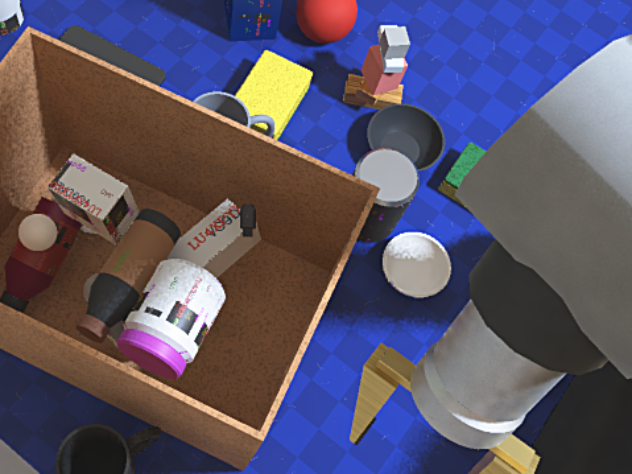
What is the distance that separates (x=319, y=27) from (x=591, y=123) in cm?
73.9

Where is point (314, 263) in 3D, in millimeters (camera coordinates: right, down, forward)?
(-2, 32, 902)

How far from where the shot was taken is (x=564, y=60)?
3.602ft

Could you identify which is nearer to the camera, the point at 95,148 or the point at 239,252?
the point at 239,252

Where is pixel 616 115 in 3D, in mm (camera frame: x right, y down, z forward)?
(114, -46, 294)

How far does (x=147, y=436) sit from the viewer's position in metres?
0.717

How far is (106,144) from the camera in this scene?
33.91 inches

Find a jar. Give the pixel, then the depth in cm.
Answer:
(172, 317), 66.1 cm

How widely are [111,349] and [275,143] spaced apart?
0.309 meters

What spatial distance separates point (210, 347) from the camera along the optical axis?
2.766ft

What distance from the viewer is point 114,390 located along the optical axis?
27.88 inches

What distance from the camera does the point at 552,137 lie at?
11.77 inches

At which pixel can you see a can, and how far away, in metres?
(392, 192), 0.839 metres

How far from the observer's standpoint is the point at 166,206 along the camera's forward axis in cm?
90.5

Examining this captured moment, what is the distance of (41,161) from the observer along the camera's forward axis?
87.4 centimetres

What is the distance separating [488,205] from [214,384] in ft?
1.852

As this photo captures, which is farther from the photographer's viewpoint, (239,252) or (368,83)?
(368,83)

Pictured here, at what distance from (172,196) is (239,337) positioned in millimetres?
195
